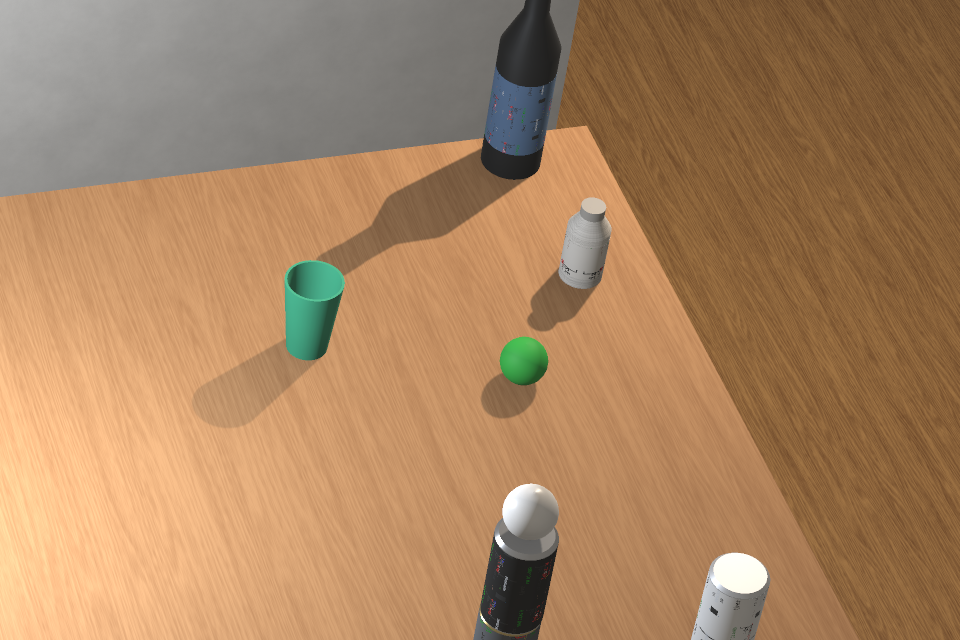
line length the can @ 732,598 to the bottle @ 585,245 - 61 centimetres.
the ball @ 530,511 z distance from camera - 321 centimetres.
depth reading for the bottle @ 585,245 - 385 centimetres.
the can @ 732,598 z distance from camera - 340 centimetres.
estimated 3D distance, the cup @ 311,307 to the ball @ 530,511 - 57 centimetres.
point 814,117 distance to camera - 554 centimetres.
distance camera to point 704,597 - 344 centimetres.
